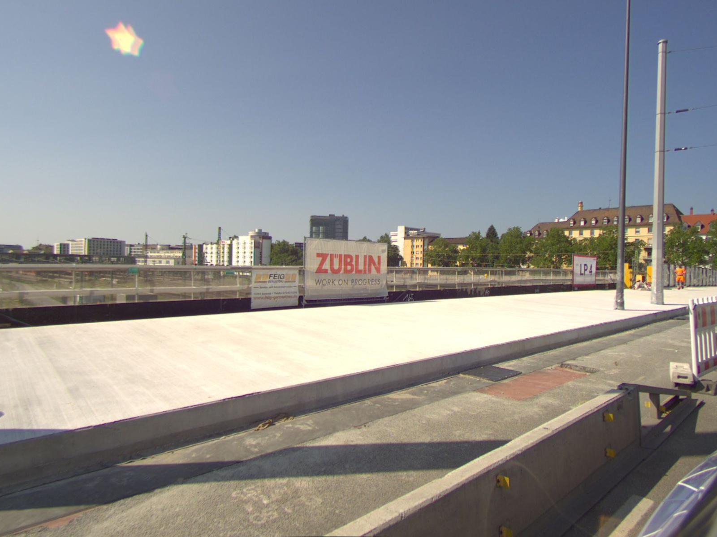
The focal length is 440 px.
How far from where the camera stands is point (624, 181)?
14.6 meters

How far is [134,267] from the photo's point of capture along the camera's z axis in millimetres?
9349

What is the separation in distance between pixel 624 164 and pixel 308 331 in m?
12.2

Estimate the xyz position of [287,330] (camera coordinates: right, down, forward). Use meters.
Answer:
(-1.30, 1.09, 8.05)

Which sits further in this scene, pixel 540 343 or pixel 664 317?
pixel 664 317

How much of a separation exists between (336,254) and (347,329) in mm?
4929

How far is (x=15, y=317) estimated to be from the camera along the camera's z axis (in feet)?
26.0

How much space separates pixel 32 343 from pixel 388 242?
1028 cm

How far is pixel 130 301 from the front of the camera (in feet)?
30.6

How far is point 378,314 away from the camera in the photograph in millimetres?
10718

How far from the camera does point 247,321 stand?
8901 mm

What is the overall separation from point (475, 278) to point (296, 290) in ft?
29.7

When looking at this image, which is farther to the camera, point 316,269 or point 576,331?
point 316,269

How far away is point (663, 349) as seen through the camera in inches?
336

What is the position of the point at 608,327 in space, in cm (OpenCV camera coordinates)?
(603, 138, 1114)

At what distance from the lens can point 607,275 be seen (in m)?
28.7

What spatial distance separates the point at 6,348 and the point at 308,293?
7442mm

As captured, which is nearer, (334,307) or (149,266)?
(149,266)

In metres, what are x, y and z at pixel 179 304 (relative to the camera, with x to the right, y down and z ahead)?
(-4.14, 0.80, 10.03)

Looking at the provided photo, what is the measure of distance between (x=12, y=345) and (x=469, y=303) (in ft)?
38.1

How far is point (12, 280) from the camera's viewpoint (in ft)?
25.8

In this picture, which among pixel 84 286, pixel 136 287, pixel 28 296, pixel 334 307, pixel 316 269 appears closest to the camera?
pixel 28 296

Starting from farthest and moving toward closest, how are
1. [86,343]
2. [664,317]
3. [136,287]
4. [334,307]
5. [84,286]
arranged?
[664,317], [334,307], [136,287], [84,286], [86,343]
